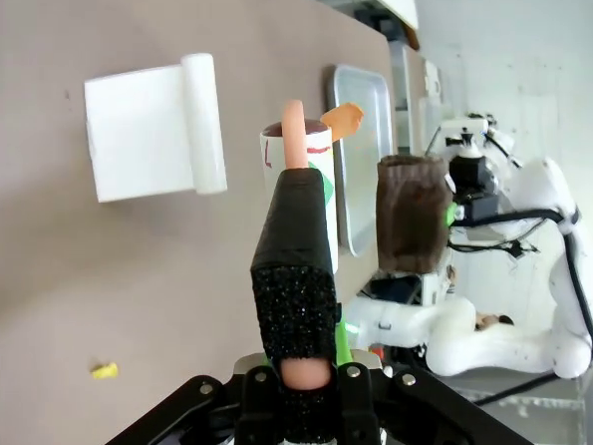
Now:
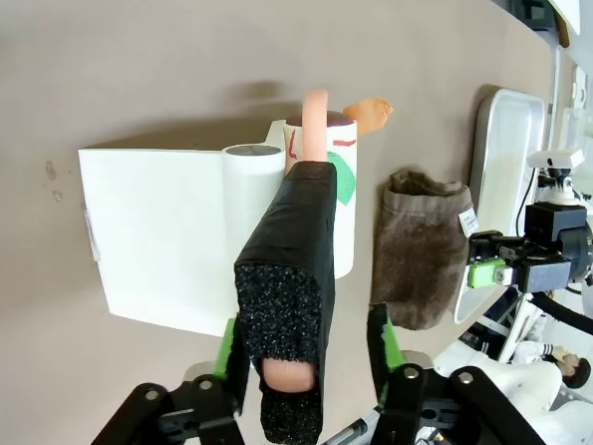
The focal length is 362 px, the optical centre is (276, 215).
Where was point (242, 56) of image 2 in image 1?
[168, 39]
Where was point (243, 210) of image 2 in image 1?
[195, 85]
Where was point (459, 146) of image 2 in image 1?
[316, 108]
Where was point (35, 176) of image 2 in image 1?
[54, 99]
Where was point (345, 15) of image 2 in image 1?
[223, 17]
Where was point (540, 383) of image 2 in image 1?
[455, 309]
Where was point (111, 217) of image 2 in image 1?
[104, 122]
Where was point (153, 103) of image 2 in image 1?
[122, 62]
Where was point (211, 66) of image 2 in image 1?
[152, 44]
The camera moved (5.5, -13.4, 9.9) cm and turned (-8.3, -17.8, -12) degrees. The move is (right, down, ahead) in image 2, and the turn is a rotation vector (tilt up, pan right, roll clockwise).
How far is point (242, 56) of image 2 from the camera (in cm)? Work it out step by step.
In image 1: (168, 39)
Lens distortion: too large to triangulate
Estimated depth ≈ 20.7 cm
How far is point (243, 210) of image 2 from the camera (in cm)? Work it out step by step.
In image 1: (195, 85)
Lens distortion: too large to triangulate
Estimated depth ≈ 14.2 cm
